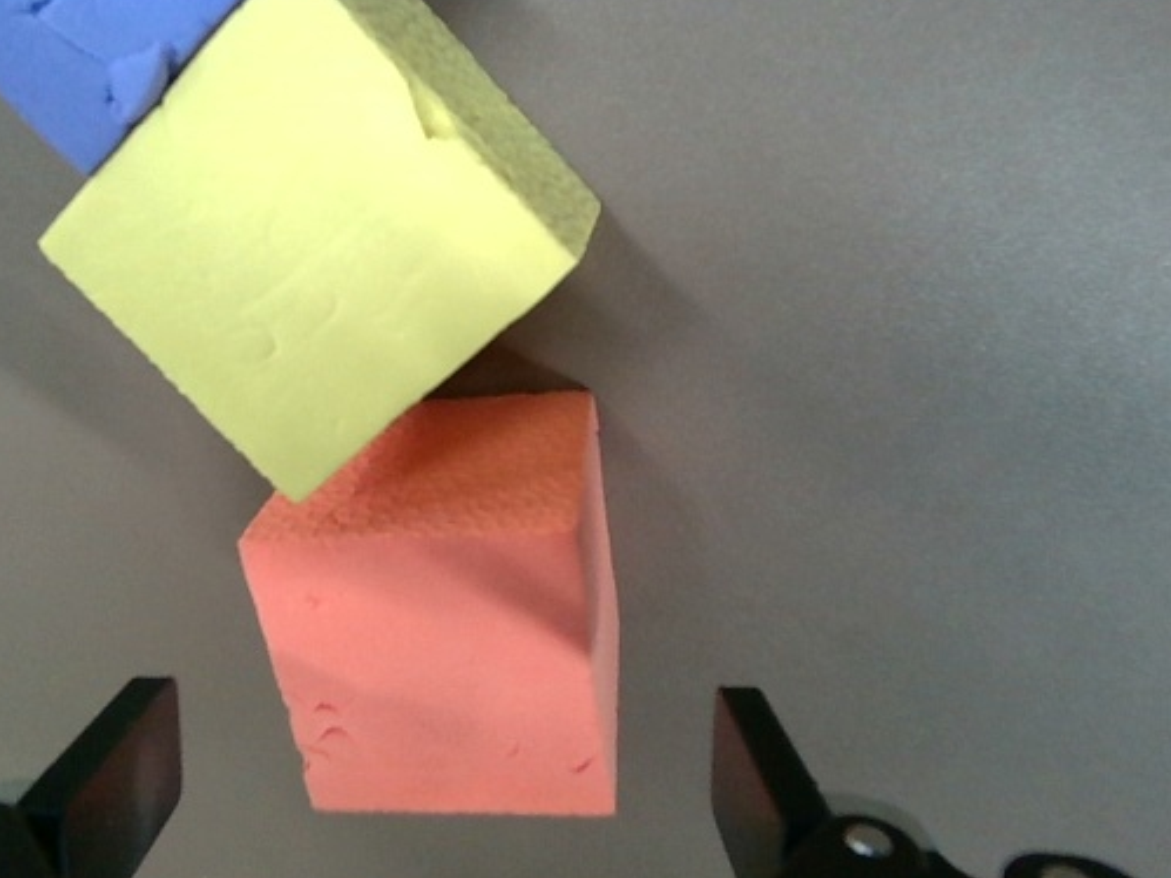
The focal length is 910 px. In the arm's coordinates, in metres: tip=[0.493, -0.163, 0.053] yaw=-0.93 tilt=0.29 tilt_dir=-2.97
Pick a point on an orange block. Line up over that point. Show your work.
Orange block: pixel (432, 595)
Where the gripper would land: (447, 732)
Gap right in the picture ≈ -0.001 m
Gap up in the picture ≈ 0.029 m
Picture right, in the arm's axes = (cos(yaw), sin(yaw)) = (cos(-0.93), sin(-0.93)) = (0.598, -0.802)
Picture up, in the arm's axes = (-sin(yaw), cos(yaw)) = (0.802, 0.598)
Move = gap right × picture right + gap up × picture up = -0.001 × (0.598, -0.802) + 0.029 × (0.802, 0.598) = (0.023, 0.018) m
Goal = tip + move = (0.493, -0.163) + (0.023, 0.018) = (0.516, -0.145) m
Length of the move = √(0.023² + 0.018²) = 0.029 m
Lined up already (within 0.02 m)? 0.029 ≥ 0.02, so no
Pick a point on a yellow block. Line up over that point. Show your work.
Yellow block: pixel (334, 212)
Where the gripper would land: (447, 732)
Gap right in the picture ≈ -0.013 m
Gap up in the picture ≈ 0.093 m
Picture right, in the arm's axes = (cos(yaw), sin(yaw)) = (cos(-0.93), sin(-0.93)) = (0.598, -0.802)
Picture up, in the arm's axes = (-sin(yaw), cos(yaw)) = (0.802, 0.598)
Move = gap right × picture right + gap up × picture up = -0.013 × (0.598, -0.802) + 0.093 × (0.802, 0.598) = (0.067, 0.066) m
Goal = tip + move = (0.493, -0.163) + (0.067, 0.066) = (0.560, -0.097) m
Length of the move = √(0.067² + 0.066²) = 0.094 m
Lined up already (within 0.02 m)? 0.094 ≥ 0.02, so no
